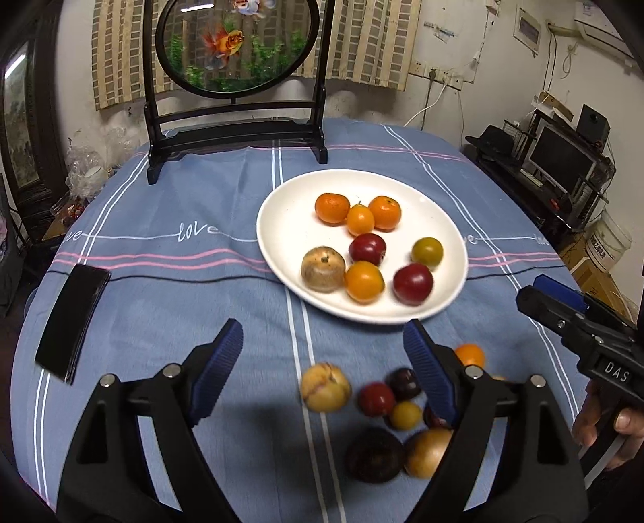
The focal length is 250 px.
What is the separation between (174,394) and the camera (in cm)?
6.0

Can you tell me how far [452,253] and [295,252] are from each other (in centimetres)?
19.2

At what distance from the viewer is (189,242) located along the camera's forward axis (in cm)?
27.0

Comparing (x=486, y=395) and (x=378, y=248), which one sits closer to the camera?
(x=486, y=395)

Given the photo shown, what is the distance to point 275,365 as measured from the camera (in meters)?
0.193

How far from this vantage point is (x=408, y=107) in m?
1.020

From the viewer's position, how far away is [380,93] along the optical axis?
96.4 centimetres

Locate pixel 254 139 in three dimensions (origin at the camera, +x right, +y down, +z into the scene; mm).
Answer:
(-136, -233, 449)

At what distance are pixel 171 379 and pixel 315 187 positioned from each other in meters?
0.316

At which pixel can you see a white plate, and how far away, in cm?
(282, 193), 31.1 cm

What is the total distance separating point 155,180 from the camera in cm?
37.0

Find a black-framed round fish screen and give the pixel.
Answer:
(236, 44)

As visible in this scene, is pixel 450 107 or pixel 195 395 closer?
pixel 195 395

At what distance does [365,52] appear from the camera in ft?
2.291

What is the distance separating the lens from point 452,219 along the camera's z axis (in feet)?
1.176

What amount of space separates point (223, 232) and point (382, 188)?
0.782ft

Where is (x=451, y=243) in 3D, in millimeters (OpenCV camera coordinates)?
(168, -15, 289)

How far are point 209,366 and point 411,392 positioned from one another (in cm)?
15.8

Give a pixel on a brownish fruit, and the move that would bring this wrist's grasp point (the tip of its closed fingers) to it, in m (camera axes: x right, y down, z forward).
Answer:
[323, 268], offset (0.002, -0.022, 0.096)

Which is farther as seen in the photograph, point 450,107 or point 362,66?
point 450,107
